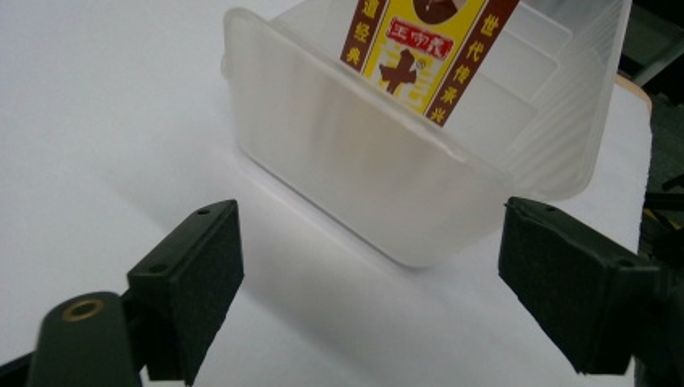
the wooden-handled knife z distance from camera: not in view
